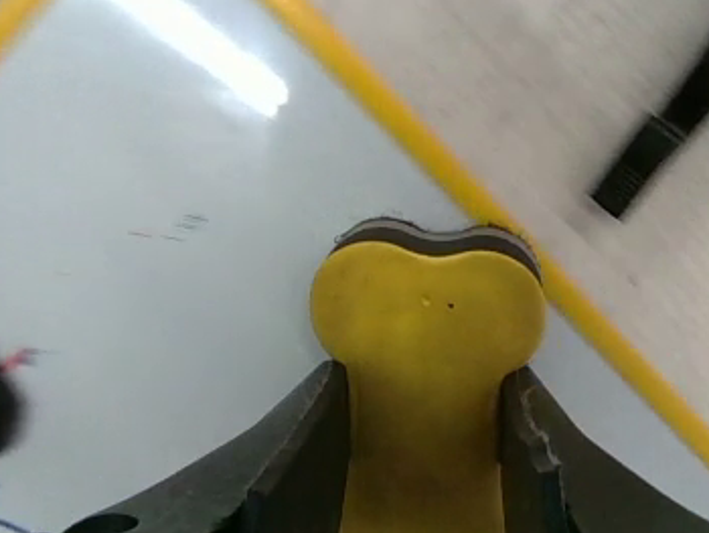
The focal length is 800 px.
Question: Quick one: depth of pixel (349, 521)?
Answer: 14.8 cm

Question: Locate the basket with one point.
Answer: can't see any basket

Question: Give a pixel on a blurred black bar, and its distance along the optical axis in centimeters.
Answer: (683, 134), 21.9 cm

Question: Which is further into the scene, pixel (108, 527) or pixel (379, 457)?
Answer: pixel (379, 457)

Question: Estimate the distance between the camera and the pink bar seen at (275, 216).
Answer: not visible

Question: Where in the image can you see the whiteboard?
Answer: (156, 142)

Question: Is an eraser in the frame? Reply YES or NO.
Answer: YES

